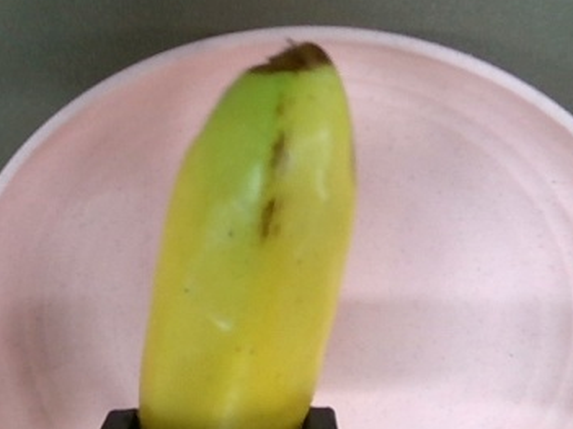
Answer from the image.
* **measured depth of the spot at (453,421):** 200 mm
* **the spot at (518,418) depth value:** 196 mm
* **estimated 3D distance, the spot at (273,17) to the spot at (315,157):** 59 mm
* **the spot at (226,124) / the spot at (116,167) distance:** 57 mm
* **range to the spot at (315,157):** 119 mm
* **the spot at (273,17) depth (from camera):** 161 mm
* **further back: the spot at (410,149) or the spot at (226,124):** The spot at (410,149)
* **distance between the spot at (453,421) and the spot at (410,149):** 91 mm
